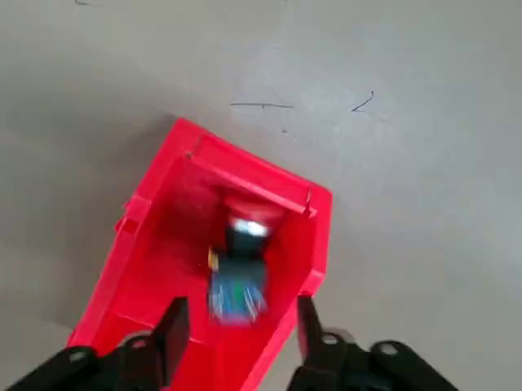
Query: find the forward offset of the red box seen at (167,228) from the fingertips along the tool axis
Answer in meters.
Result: Roughly 0.082 m
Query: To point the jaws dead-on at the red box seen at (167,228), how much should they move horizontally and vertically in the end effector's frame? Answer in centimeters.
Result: 6.2 cm left; 2.2 cm up
